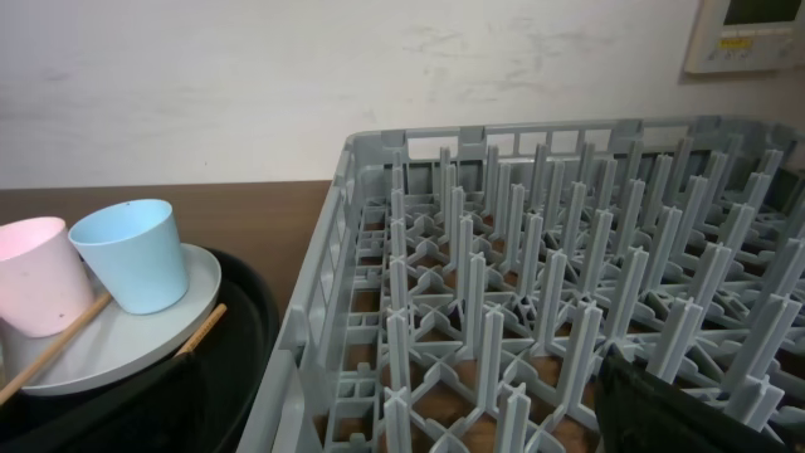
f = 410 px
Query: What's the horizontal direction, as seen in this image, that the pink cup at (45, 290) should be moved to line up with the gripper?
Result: right
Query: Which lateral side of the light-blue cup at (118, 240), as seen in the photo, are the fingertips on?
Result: right
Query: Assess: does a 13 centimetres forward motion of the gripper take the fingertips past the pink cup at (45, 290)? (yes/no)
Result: No.
